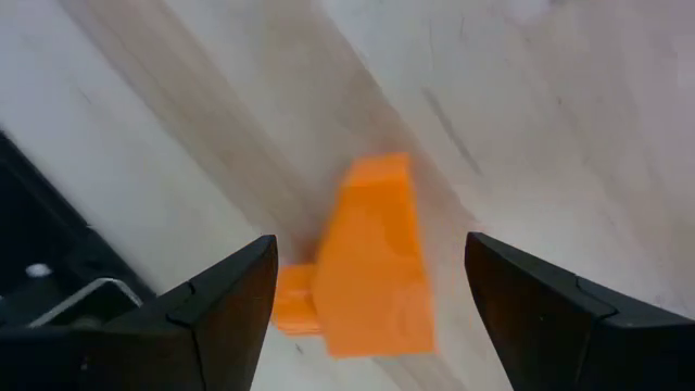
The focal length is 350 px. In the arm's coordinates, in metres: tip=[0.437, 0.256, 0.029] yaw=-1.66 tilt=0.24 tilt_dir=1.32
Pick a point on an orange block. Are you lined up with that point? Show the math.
Orange block: at (370, 287)
Going straight down, the gripper lands at: (380, 254)
Error right in the picture ≈ -0.002 m
Error up in the picture ≈ -0.012 m
Picture right, in the arm's axes = (cos(yaw), sin(yaw)) = (cos(-1.66), sin(-1.66)) = (-0.089, -0.996)
Picture up, in the arm's axes = (-sin(yaw), cos(yaw)) = (0.996, -0.089)
Move = error right × picture right + error up × picture up = -0.002 × (-0.089, -0.996) + (-0.012) × (0.996, -0.089) = (-0.012, 0.003) m
Goal = tip + move = (0.437, 0.256) + (-0.012, 0.003) = (0.425, 0.259) m
Distance to move = √((-0.012)² + 0.003²) = 0.012 m
Lined up (within 0.02 m)? 0.012 < 0.02, so yes
